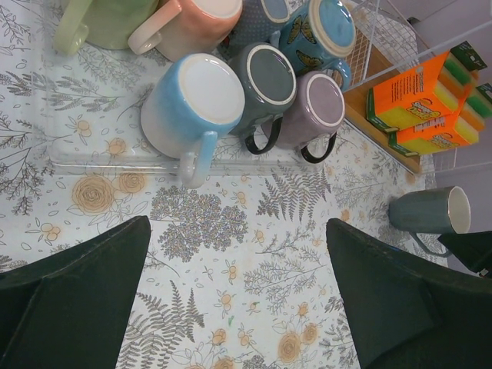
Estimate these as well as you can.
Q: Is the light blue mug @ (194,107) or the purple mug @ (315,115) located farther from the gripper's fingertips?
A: The purple mug
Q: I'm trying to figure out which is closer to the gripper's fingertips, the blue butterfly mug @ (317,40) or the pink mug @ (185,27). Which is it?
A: The pink mug
